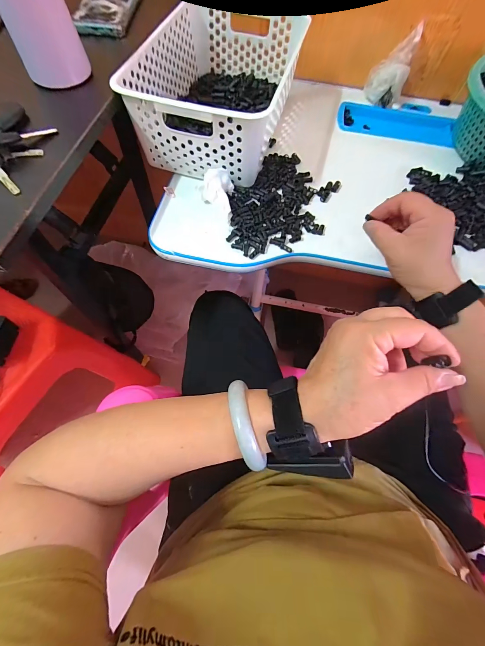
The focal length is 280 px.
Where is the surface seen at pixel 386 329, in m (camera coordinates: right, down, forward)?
(0.094, 0.004, 0.184)

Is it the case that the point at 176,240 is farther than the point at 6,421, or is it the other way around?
the point at 6,421

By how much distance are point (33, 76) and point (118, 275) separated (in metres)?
0.356

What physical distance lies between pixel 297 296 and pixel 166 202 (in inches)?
28.00

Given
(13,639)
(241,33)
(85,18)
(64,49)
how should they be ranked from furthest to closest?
(241,33), (85,18), (64,49), (13,639)

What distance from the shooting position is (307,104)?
55.1 centimetres

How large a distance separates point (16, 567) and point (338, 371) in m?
0.230

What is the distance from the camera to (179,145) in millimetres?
393

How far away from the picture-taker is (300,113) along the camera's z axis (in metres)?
0.537

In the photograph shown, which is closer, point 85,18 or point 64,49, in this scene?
point 64,49

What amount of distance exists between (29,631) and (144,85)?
0.575 meters

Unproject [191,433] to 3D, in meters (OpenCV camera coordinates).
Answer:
(-0.038, 0.083, 0.213)

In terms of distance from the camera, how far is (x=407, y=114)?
0.552 meters

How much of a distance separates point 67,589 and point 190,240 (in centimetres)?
35.8

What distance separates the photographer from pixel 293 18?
46.7cm

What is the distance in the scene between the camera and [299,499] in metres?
0.293

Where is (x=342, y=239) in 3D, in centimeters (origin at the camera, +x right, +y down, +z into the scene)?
(14.2, -11.9, 40.2)

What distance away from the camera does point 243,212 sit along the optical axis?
1.342ft

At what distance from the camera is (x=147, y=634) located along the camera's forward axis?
0.562 ft

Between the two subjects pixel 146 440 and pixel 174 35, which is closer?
pixel 146 440

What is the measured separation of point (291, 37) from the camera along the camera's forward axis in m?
0.484

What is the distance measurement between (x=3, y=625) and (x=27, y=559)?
2.9 cm

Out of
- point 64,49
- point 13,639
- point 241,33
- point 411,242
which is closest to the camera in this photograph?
point 13,639
